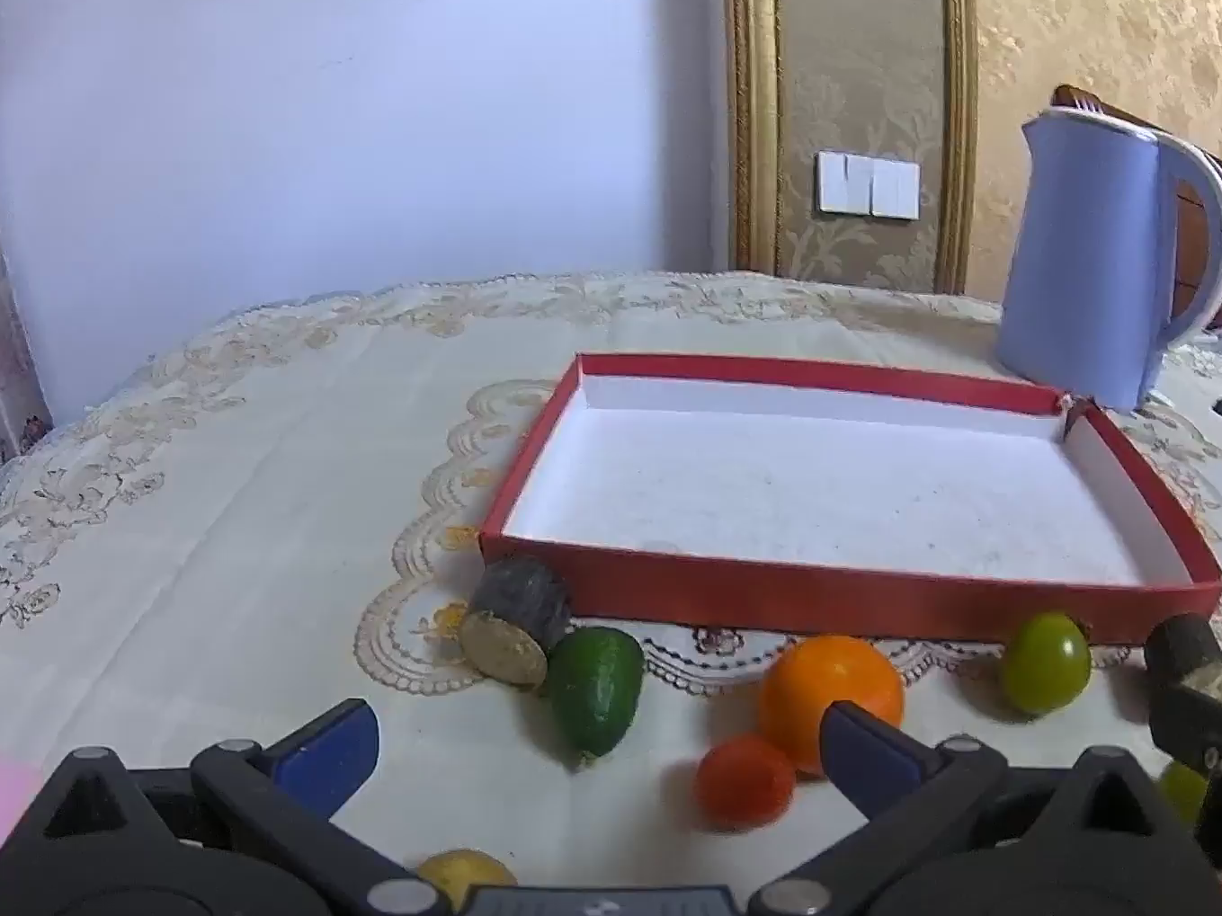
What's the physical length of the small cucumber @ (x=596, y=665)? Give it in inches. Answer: 1.5in
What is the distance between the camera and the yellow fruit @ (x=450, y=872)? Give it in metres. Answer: 0.136m
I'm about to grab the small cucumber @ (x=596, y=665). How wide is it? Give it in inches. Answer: 1.1in
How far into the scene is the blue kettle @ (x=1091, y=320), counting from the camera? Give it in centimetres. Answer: 38.0cm
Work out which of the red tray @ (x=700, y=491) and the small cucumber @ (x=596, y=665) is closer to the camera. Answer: The small cucumber
